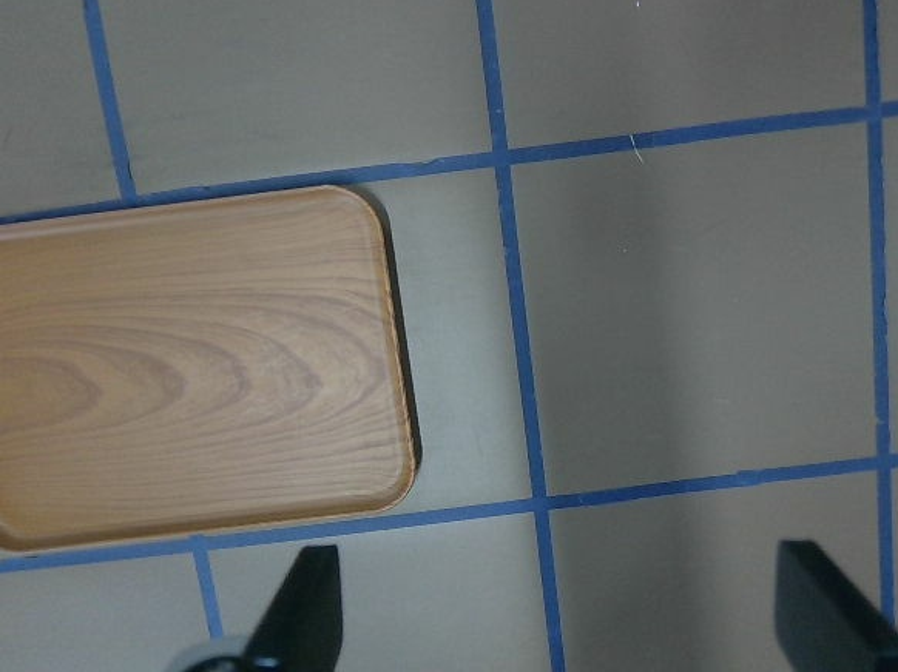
the tray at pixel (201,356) lateral offset from jaws:
21.1cm left
distance from camera to the tray:
47.7cm
